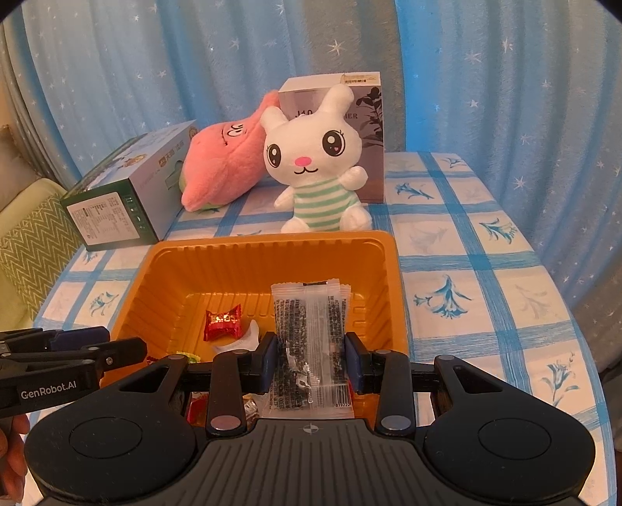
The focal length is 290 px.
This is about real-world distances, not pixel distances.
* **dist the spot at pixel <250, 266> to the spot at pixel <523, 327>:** 30.5 cm
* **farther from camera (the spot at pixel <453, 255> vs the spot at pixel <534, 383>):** The spot at pixel <453, 255>
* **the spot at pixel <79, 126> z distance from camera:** 76.7 cm
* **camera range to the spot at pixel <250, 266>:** 30.5 cm
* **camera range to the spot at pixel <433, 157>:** 51.7 cm
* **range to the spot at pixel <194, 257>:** 30.7 cm
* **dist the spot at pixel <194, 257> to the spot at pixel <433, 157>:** 48.0 cm
